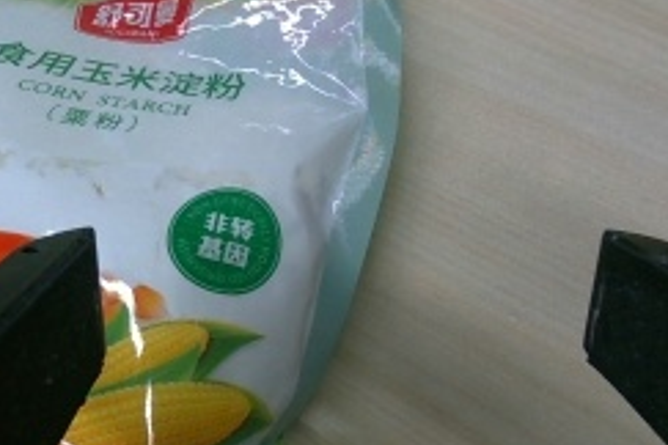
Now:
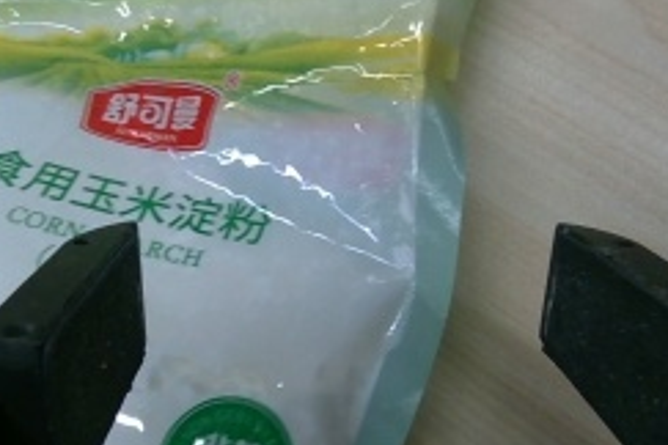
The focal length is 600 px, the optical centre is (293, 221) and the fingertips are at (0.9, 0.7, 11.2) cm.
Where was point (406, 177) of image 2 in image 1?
[354, 39]
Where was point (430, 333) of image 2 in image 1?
[382, 156]
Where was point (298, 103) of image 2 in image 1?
out of view
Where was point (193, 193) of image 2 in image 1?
[178, 69]
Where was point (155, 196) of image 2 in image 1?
[144, 73]
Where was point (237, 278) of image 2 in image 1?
[221, 121]
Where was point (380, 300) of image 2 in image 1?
[342, 126]
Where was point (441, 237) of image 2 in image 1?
[383, 87]
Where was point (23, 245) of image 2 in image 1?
[34, 103]
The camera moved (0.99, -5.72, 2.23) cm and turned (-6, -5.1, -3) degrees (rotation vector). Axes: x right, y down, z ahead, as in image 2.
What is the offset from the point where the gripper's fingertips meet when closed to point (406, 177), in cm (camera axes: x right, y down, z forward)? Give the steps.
Match in image 1: (354, 39)
Lens distortion: small
Corrected for the turn = (354, 39) rotated by (6, 5.1, 3) degrees = (424, -30)
Disparity in y = -30 - 177 = -207 px
Pixels from centre = -30 - 221 = -251 px
Depth = (focal length × move down - pixels from centre × move ahead) / disparity = (600 × (-5.72) - (-251) × 2.23) / (-207) = (-3432 - (-559.73)) / (-207) = -2872.27 / (-207) = 13.9 cm
Right of the camera = (x - centre x) × depth / focal length = (406 - 293) × 13.9 / 600 = 2.6 cm
Down from the camera = (y - centre y) × depth / focal length = (177 - 221) × 13.9 / 600 = -1.0 cm
Offset = (right, down, depth) - fingertips = (2.6, -1.0, 13.9) - (0.9, 0.7, 11.2) = (1.7, -1.7, 2.7) cm
Is that point where the fingertips would close? no
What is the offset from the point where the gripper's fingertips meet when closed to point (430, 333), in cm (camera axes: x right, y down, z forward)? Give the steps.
Match in image 1: (382, 156)
Lens distortion: small
Corrected for the turn = (382, 156) rotated by (6, 5.1, 3) degrees = (445, 96)
Disparity in y = 96 - 333 = -237 px
Pixels from centre = 96 - 221 = -125 px
Depth = (focal length × move down - pixels from centre × move ahead) / disparity = (600 × (-5.72) - (-125) × 2.23) / (-237) = (-3432 - (-278.75)) / (-237) = -3153.25 / (-237) = 13.3 cm
Right of the camera = (x - centre x) × depth / focal length = (430 - 293) × 13.3 / 600 = 3.0 cm
Down from the camera = (y - centre y) × depth / focal length = (333 - 221) × 13.3 / 600 = 2.5 cm
Offset = (right, down, depth) - fingertips = (3.0, 2.5, 13.3) - (0.9, 0.7, 11.2) = (2.1, 1.8, 2.1) cm
Is that point where the fingertips would close? no
